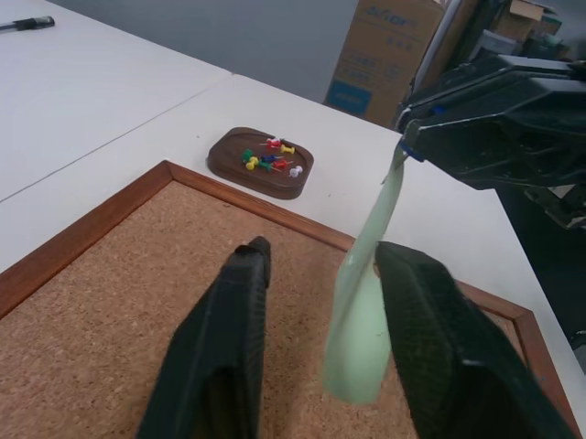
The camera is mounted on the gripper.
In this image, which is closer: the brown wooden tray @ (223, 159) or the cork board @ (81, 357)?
The cork board is in front.
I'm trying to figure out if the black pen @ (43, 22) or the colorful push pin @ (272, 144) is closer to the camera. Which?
The colorful push pin is nearer the lens.
